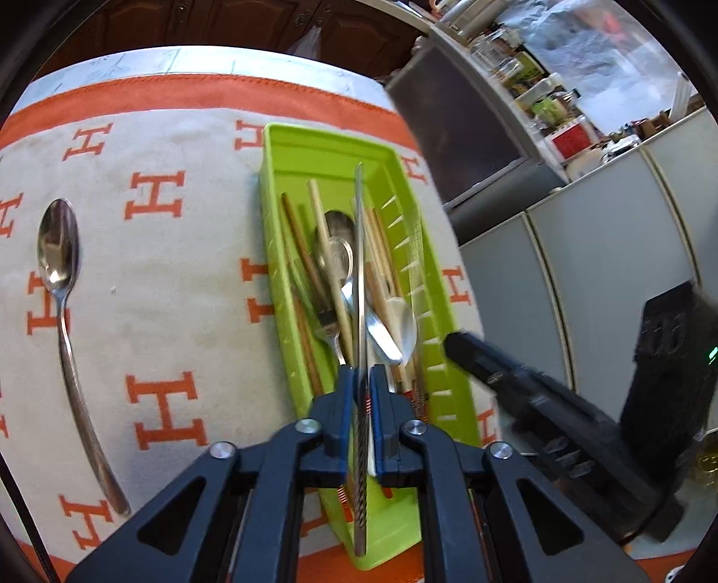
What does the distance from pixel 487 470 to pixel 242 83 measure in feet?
1.214

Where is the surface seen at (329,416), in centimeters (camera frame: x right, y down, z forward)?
(-0.9, 3.7, 8.7)

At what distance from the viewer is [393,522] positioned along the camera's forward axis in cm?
15.1

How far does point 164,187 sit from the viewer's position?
0.154 meters

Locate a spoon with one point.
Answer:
(62, 286)

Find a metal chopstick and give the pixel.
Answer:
(359, 269)

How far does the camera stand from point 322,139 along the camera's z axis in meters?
0.188

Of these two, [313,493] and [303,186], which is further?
[303,186]

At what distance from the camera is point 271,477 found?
57mm

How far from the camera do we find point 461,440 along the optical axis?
183mm

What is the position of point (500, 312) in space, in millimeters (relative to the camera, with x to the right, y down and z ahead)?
(329, 18, 574)

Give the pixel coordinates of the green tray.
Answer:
(440,359)

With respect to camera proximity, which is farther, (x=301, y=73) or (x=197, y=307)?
(x=301, y=73)

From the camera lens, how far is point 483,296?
2.010 ft

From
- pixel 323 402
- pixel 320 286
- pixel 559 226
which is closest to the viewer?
pixel 323 402

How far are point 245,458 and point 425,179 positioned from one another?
13.08 inches

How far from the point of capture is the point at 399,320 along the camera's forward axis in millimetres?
198

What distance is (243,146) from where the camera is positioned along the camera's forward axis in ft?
0.644

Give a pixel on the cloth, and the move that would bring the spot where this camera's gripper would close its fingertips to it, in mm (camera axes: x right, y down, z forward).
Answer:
(180, 278), offset (-112, -51, 19)

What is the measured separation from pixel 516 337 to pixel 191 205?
0.623 metres

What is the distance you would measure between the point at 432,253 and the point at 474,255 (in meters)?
0.492
